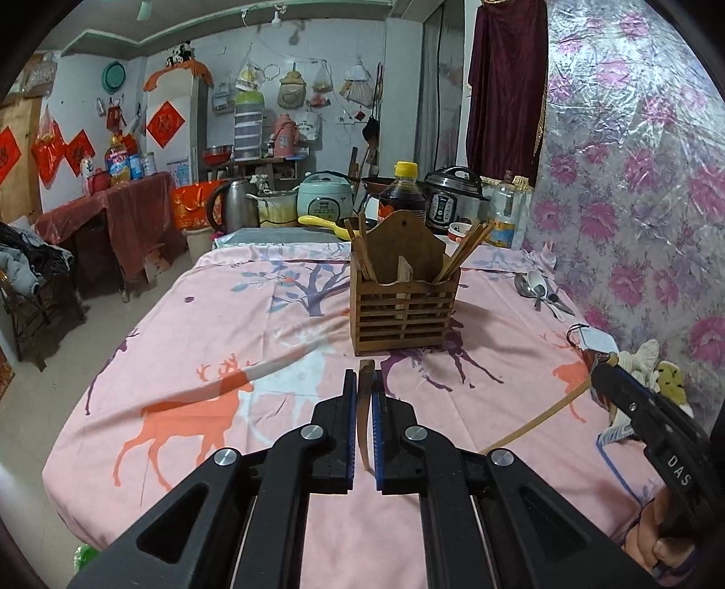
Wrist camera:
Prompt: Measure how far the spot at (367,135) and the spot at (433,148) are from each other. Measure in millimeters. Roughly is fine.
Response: Around 592 millimeters.

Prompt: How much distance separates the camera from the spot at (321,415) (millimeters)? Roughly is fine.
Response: Around 91 millimeters.

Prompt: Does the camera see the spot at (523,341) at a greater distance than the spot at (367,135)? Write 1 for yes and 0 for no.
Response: 0

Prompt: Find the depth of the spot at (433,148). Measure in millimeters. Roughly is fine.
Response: Around 2113 millimeters.

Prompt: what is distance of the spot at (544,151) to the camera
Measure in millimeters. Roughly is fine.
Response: Around 619 millimeters.

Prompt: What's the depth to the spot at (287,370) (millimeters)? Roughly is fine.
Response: Around 367 millimeters.

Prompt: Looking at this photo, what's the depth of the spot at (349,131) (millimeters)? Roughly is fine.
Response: Around 2141 millimeters.

